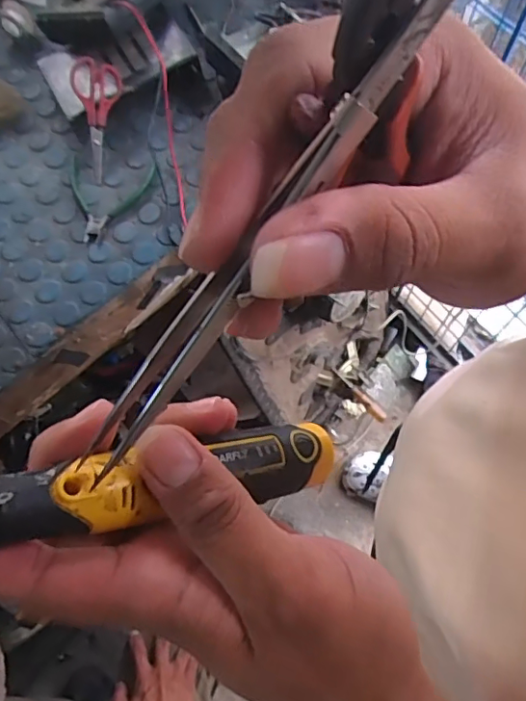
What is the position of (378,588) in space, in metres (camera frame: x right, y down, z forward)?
(0.035, 0.073, 0.165)

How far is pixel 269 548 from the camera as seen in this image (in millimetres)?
157

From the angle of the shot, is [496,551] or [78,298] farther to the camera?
[78,298]

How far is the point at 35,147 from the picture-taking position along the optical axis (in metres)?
0.621

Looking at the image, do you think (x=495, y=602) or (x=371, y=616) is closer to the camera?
(x=371, y=616)

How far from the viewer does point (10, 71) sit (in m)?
0.652

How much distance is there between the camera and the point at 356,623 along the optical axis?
6.16 inches

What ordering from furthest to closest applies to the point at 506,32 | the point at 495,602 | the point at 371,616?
the point at 506,32
the point at 495,602
the point at 371,616

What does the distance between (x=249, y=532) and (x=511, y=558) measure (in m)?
0.135

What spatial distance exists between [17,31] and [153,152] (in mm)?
232

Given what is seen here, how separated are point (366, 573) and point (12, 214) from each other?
1.891 feet

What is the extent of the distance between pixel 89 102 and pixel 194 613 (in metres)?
0.573

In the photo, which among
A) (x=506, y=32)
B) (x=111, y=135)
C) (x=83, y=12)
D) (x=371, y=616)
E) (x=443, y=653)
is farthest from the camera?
(x=506, y=32)

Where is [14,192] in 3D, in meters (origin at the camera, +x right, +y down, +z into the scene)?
(-0.281, -0.179, 0.611)

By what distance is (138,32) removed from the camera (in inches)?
23.33

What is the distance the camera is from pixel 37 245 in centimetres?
58.4

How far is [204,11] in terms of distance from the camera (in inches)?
26.24

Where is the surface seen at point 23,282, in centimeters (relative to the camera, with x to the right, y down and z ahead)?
(-25.3, -7.2, 57.1)

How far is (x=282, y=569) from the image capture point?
155mm

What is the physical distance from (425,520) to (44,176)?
54.1 cm

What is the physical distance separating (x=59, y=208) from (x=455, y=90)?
1.800ft

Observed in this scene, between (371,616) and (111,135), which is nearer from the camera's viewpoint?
(371,616)

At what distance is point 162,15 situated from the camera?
61.9cm
